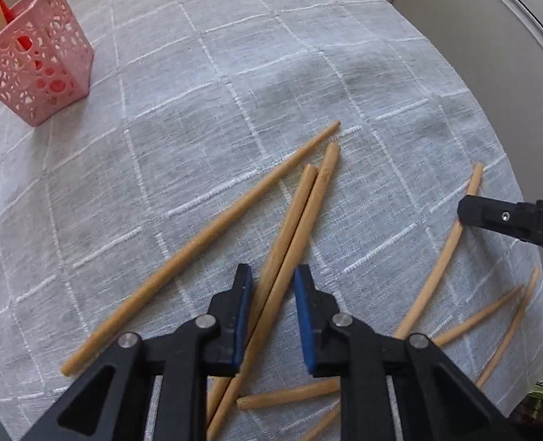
How far from the camera would you say the spot at pixel 297,422 is? Measure in cm. Answer: 11.0 centimeters
In terms of distance to the camera, which is greater: the spot at pixel 227,309 or the spot at pixel 383,160? Answer: The spot at pixel 383,160
does the spot at pixel 436,53 sit closer to the lens than the spot at pixel 313,82 does
(Y/N) Answer: N
Please tell me whether the spot at pixel 122,82 or the spot at pixel 189,349 is farther from the camera. Answer: The spot at pixel 122,82
In the actual world, the spot at pixel 436,53 is how far from the spot at pixel 383,160? Measure in cm. Answer: 15.9 centimeters
